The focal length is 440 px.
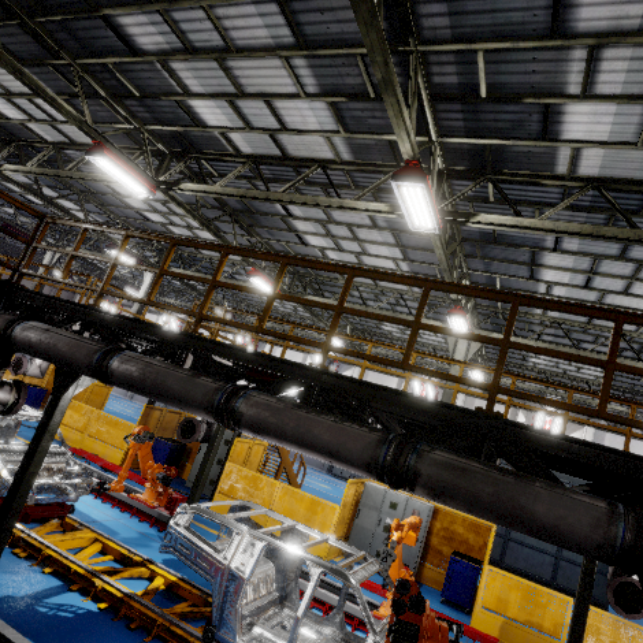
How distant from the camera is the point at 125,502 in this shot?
11273mm

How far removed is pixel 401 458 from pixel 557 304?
7.51ft

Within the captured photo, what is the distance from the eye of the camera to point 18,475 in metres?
6.57

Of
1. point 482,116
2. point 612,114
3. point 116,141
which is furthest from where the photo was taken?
point 116,141

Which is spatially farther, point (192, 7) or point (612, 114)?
point (192, 7)

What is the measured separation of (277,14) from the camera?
6966mm

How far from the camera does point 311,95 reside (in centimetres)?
830

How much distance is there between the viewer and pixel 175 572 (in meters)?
8.03

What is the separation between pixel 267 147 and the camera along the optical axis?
34.8 feet

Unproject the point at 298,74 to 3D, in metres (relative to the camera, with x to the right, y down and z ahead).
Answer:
(-0.34, -4.34, 7.98)

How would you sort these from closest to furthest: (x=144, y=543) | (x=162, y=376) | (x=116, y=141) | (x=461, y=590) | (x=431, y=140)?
(x=162, y=376) → (x=431, y=140) → (x=144, y=543) → (x=461, y=590) → (x=116, y=141)

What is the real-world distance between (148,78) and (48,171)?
6.47m

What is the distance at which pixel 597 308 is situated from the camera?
415cm

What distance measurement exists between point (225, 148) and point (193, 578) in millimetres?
9679

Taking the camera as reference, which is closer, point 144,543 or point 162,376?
point 162,376

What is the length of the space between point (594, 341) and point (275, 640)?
14.1 metres

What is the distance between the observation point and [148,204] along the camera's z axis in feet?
56.6

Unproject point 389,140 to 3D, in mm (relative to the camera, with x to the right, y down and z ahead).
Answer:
(1378, -3530, 8619)

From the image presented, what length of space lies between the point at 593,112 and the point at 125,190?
604 inches

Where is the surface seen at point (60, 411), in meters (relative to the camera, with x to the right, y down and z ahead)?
(-3.76, 1.33, 6.80)

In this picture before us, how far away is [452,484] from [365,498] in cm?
1006

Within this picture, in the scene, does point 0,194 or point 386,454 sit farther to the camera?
point 0,194

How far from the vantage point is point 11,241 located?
1433 inches
